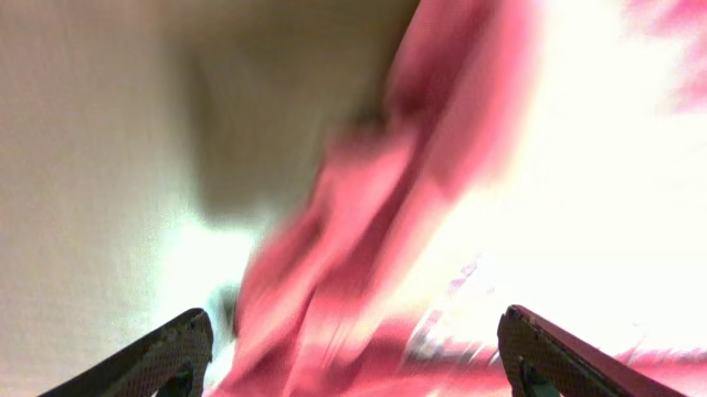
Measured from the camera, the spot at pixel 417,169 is 6.5 inches away.
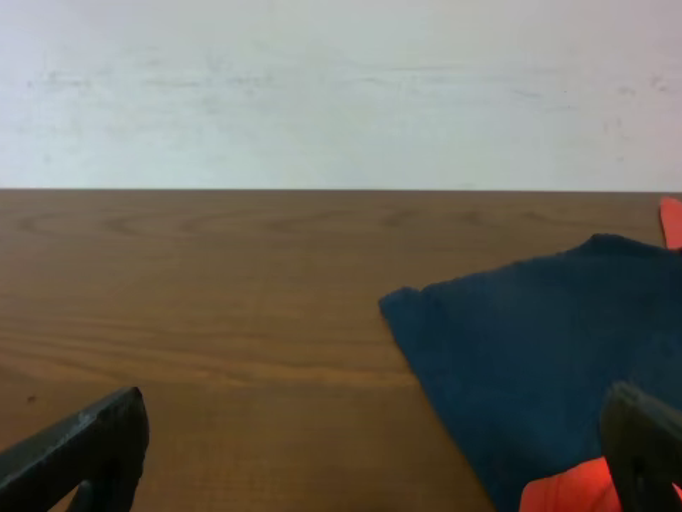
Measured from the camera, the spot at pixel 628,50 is 19.5 inches away.
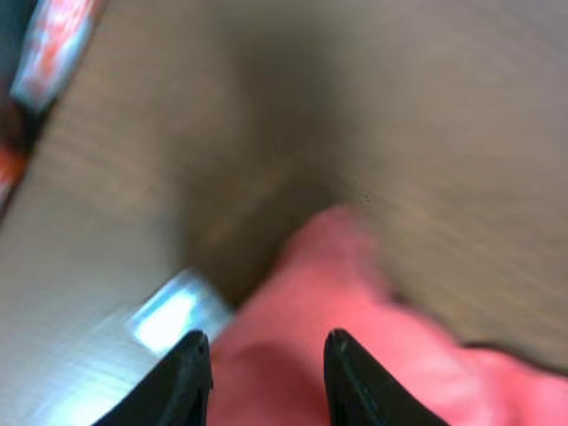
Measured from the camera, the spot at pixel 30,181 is 7.0 inches away.
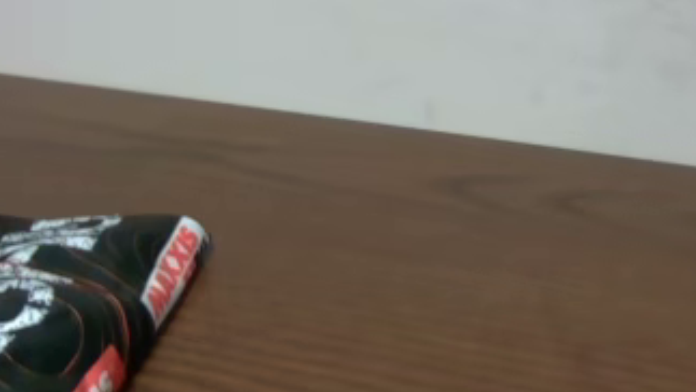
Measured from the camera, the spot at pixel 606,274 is 17.0 inches away.
